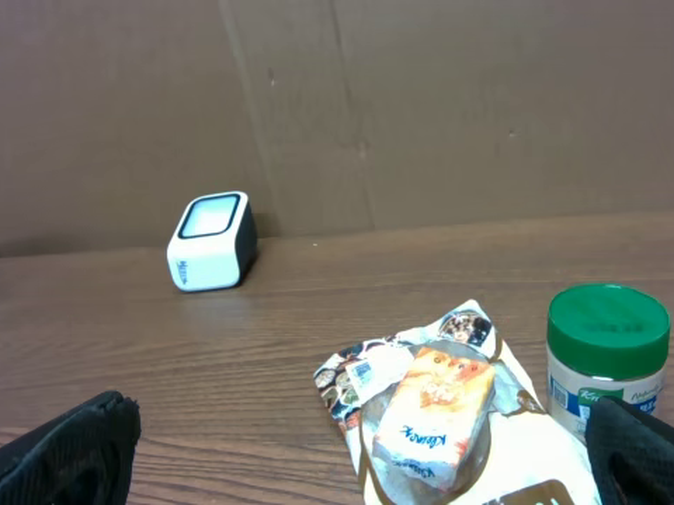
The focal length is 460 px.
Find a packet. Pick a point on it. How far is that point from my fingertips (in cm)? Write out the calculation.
Where the fingertips would meet: pixel (369, 417), depth: about 9.5 cm
Packet: pixel (454, 436), depth: about 24.1 cm
Forward = object depth - fingertip depth = 24.1 - 9.5 = 14.6 cm
Right of the fingertips: about 4.4 cm
Down from the fingertips: about 6.4 cm
Distance = sqrt(forward^2 + right^2 + down^2) = sqrt(14.6^2 + 4.4^2 + 6.4^2) = 16.5 cm
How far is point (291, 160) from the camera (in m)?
0.634
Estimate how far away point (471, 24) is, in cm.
50.9
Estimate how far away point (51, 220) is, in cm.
80.0
